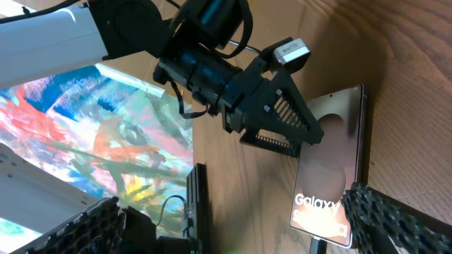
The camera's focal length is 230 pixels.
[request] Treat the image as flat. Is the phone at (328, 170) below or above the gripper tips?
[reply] above
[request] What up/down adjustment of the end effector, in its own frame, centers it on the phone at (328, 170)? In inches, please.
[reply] down 2.9 inches
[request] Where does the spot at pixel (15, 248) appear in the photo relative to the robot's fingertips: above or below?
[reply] below
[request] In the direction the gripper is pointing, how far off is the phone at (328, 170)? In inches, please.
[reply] 5.1 inches
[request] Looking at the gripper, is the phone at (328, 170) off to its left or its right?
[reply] right
